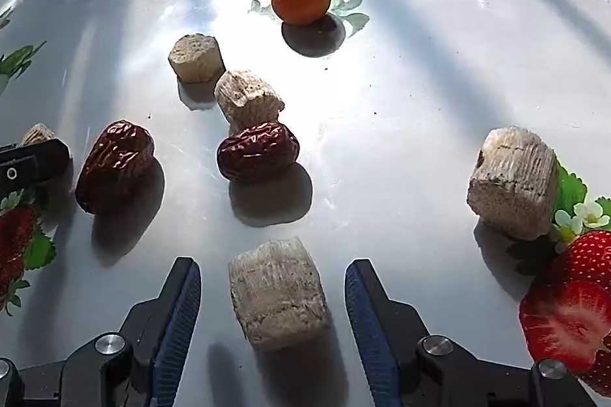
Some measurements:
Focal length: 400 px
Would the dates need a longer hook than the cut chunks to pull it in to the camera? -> yes
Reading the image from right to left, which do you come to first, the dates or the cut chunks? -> the cut chunks
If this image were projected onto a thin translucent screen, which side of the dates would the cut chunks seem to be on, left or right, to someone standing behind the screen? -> left
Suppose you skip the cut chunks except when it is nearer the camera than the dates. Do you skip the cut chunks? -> no
